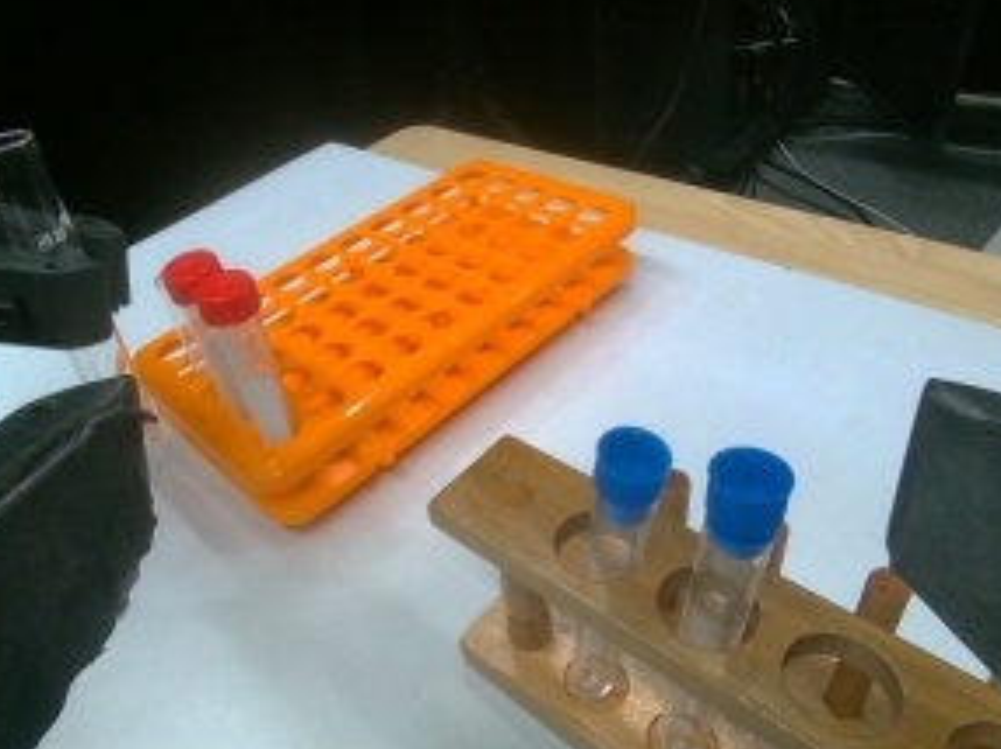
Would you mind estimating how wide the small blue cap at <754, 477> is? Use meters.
0.014 m
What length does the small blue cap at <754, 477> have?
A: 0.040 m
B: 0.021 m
B
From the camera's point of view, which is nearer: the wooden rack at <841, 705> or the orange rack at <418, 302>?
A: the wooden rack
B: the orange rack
A
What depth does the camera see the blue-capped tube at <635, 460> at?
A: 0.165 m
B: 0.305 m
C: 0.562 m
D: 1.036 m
A
